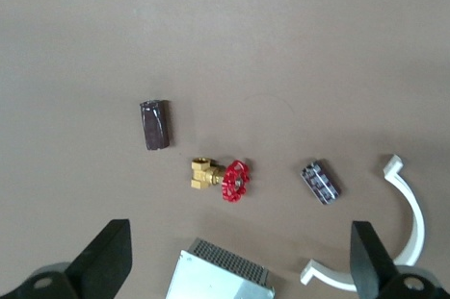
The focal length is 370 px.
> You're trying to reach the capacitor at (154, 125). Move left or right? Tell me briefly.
Should be left.
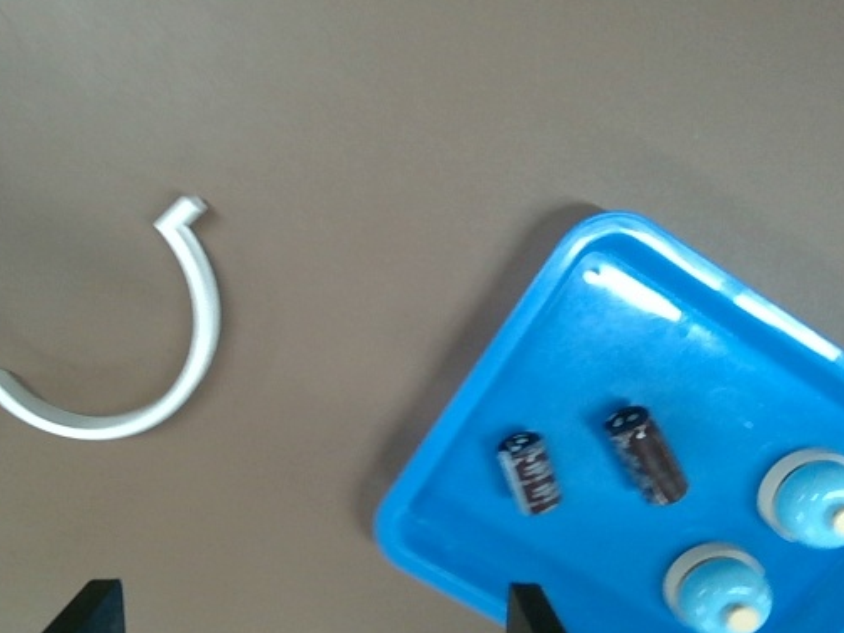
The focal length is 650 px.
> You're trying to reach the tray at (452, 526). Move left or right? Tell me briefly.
Should be right.
